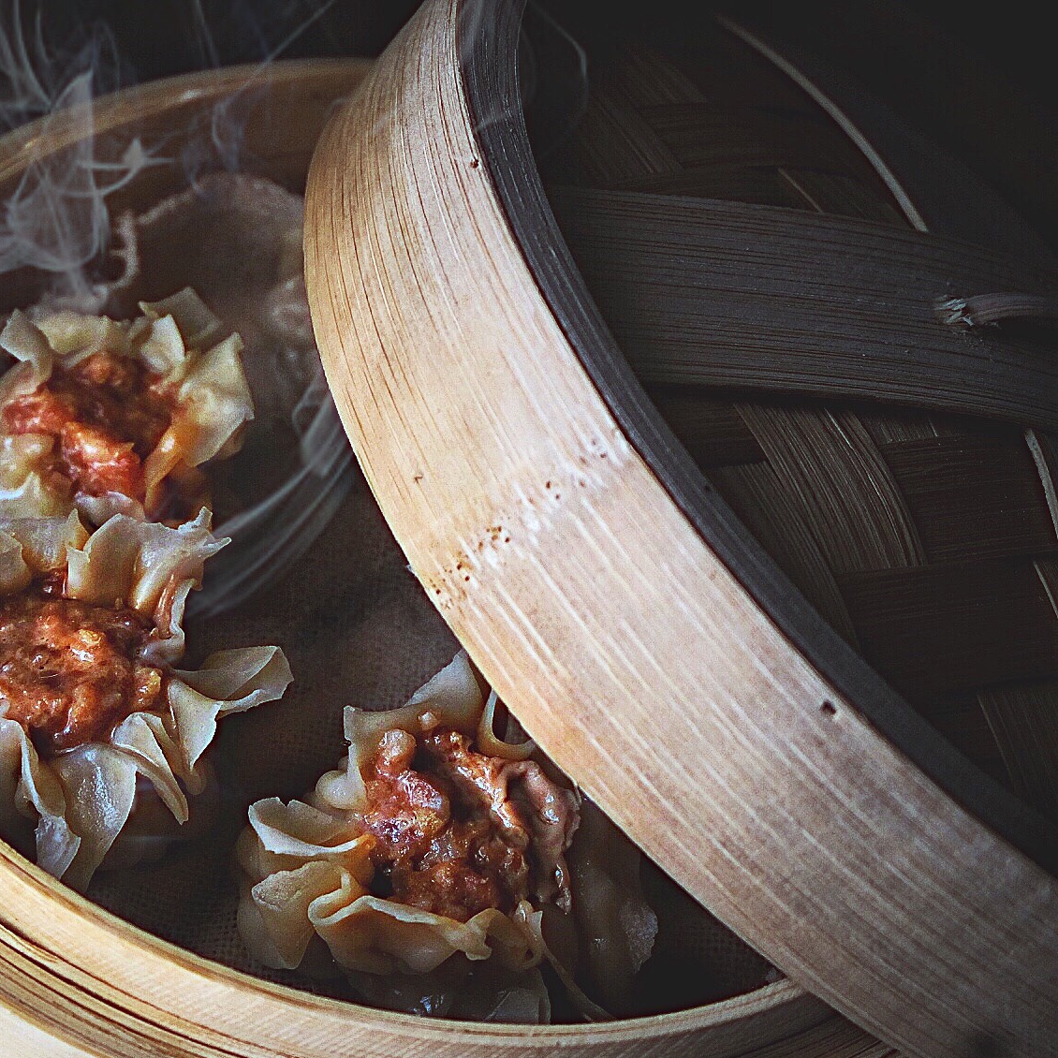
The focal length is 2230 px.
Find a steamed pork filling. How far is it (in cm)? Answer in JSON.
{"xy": [464, 825], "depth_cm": 29.3}
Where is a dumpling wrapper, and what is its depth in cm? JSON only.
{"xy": [410, 939], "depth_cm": 28.6}
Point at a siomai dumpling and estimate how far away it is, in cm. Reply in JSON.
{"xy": [423, 863], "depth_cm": 29.2}
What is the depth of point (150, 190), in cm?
35.7
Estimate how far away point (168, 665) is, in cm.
30.5
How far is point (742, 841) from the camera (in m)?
0.261
